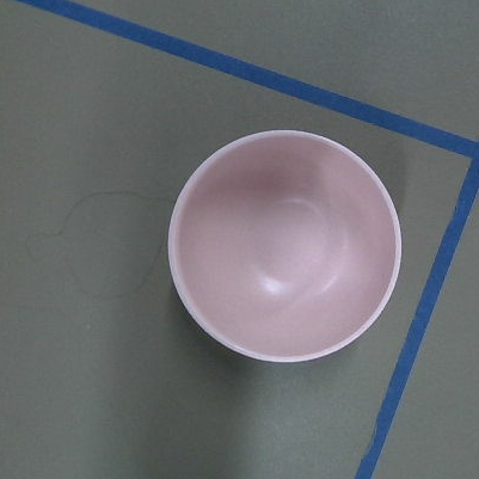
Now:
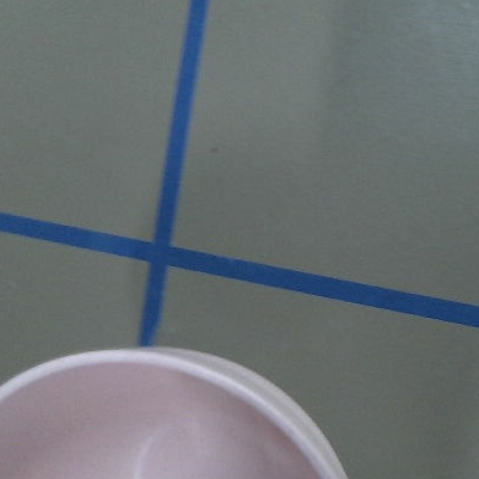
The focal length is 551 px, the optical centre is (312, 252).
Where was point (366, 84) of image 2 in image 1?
out of view
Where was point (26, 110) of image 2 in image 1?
out of view
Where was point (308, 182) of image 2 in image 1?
out of view
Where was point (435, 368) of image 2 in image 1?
[71, 62]
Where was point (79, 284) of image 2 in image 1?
out of view
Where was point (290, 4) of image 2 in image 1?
out of view
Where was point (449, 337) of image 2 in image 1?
[85, 38]
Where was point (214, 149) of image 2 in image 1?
out of view
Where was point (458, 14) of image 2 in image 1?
out of view
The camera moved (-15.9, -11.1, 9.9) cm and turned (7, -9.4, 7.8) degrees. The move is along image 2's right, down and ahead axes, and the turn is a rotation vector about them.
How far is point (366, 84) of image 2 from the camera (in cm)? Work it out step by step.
Same point in image 1: out of view, so can't triangulate
Depth ≈ 27.1 cm
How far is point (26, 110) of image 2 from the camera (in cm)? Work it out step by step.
Same point in image 1: out of view, so can't triangulate
Depth ≈ 29.7 cm
